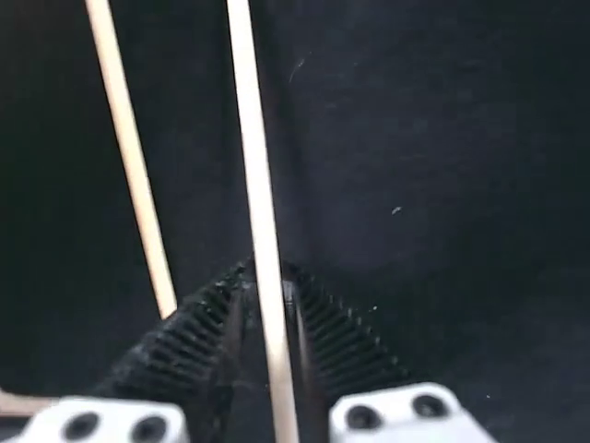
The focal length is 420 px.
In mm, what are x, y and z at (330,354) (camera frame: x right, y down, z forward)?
(9, 32, 95)

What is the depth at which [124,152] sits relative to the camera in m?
0.139

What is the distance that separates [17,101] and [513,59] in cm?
16.3

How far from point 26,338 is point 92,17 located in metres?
0.113

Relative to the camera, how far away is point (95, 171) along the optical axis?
0.141m

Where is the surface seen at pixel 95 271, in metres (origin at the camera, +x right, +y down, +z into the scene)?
(-0.069, 0.020, 0.149)

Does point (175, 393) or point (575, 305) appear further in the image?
point (575, 305)

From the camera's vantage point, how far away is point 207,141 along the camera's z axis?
0.457ft

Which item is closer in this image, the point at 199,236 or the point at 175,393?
the point at 175,393

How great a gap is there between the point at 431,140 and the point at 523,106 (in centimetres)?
3.5

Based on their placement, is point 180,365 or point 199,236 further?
point 199,236

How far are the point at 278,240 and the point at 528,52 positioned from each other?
0.354 ft

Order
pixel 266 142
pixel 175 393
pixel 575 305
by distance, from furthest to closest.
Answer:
pixel 575 305 > pixel 266 142 > pixel 175 393

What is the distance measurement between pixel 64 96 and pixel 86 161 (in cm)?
2.1

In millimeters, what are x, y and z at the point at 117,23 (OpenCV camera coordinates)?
(-53, -59, 129)

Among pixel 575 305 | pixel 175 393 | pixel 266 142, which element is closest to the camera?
pixel 175 393

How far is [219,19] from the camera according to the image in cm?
13.2

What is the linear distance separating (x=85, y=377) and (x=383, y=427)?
0.130 metres

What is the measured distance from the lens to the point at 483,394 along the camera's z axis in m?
0.176

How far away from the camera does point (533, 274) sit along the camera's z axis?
16.5cm

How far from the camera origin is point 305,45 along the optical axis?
136 mm

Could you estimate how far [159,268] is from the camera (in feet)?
0.489

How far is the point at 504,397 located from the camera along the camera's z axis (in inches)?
7.00
